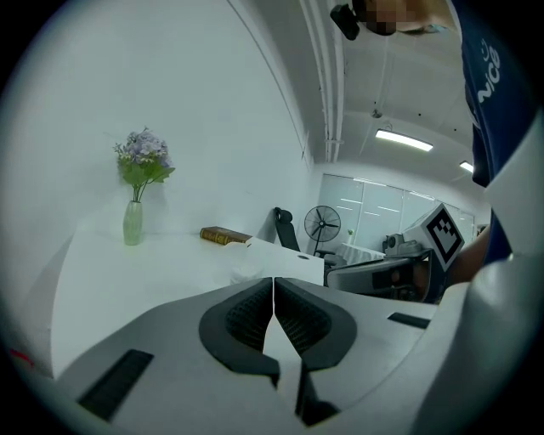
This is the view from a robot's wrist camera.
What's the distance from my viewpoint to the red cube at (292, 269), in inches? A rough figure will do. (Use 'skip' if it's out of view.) skip
depth from camera for the container at (247, 271)
Report lengths in inches. A rough figure will do. (Use 'skip' if it's out of view.) 8
Depth estimate for the spot at (294, 265), please. Report lengths in inches. A rough figure will do. 21
Which has the lower depth value, the spot at (281, 253) or the spot at (325, 154)? spot at (281, 253)
